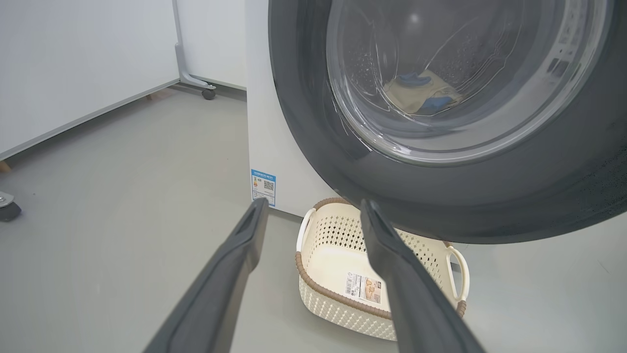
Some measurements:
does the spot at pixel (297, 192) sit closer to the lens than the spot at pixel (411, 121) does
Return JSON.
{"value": false}

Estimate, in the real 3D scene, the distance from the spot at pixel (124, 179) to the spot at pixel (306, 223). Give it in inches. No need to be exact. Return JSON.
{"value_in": 24}

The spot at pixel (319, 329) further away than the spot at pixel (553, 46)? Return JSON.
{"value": true}

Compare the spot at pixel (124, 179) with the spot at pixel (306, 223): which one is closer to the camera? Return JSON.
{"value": "spot at pixel (306, 223)"}

